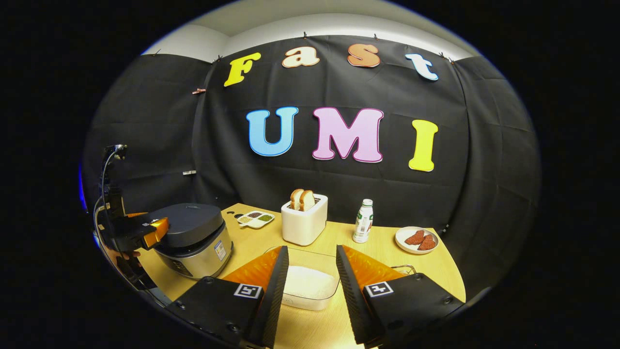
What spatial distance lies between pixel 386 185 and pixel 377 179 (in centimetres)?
6.7

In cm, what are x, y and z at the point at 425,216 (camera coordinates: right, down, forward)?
(66.8, 25.7, 73.0)

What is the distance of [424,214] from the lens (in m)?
0.730

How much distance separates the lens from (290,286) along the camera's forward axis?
307mm

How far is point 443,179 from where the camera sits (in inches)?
26.33

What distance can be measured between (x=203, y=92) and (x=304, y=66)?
31.71 inches

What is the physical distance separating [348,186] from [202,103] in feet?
4.016

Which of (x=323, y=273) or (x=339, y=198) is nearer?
(x=323, y=273)

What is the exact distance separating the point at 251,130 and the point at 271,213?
1.816 feet

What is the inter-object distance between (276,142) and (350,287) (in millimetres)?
840

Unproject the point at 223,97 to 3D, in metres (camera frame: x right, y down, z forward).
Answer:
(-0.641, -0.658, 0.839)

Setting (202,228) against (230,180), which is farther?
(230,180)

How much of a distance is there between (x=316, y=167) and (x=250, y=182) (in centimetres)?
41.4

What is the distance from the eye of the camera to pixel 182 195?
0.941 meters

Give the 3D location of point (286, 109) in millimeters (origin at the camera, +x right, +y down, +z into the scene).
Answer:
(-141, -427, 777)

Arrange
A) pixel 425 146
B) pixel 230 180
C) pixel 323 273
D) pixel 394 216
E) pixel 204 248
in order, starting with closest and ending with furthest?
pixel 204 248
pixel 323 273
pixel 425 146
pixel 394 216
pixel 230 180

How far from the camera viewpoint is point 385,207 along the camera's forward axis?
773mm

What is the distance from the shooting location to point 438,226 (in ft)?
2.349

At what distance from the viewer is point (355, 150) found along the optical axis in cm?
75.6

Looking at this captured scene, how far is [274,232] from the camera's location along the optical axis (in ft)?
1.991

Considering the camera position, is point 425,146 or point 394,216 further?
point 394,216

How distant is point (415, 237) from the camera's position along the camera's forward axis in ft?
1.751

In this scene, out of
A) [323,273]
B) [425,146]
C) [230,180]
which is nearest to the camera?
[323,273]
